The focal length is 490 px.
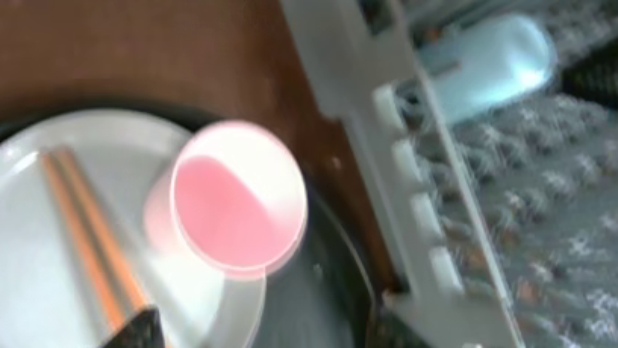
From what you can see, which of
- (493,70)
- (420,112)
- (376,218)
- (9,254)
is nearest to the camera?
(9,254)

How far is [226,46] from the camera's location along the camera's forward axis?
0.371m

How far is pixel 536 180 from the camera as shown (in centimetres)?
51.1

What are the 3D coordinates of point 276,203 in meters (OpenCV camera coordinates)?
(-0.019, 0.016, 0.275)

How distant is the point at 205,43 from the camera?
0.362 meters

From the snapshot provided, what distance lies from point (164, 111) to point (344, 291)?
18.9 centimetres

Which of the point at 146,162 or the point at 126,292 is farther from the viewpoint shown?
the point at 146,162

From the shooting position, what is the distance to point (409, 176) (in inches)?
14.09

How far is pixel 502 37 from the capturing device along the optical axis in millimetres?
373

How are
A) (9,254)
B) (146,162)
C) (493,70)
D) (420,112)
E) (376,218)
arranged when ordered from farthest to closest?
(376,218)
(493,70)
(420,112)
(146,162)
(9,254)

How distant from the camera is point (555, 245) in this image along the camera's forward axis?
50.2cm

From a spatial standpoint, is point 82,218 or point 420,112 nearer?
point 82,218

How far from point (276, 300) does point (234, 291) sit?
37 millimetres

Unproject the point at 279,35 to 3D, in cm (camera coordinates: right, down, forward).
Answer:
(-2.5, -11.4, 40.1)

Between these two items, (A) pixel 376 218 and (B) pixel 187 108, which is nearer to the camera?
(B) pixel 187 108

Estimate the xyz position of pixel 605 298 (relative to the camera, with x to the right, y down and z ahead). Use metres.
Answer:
(0.280, 0.118, 0.492)

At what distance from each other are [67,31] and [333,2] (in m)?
0.189

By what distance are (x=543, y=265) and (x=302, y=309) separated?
0.863 ft

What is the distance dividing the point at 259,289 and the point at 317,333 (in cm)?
6.8

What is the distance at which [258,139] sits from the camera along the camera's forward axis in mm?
268

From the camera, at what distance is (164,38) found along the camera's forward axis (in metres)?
0.345

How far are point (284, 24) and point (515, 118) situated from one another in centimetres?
26.2

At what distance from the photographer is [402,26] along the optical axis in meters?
0.327
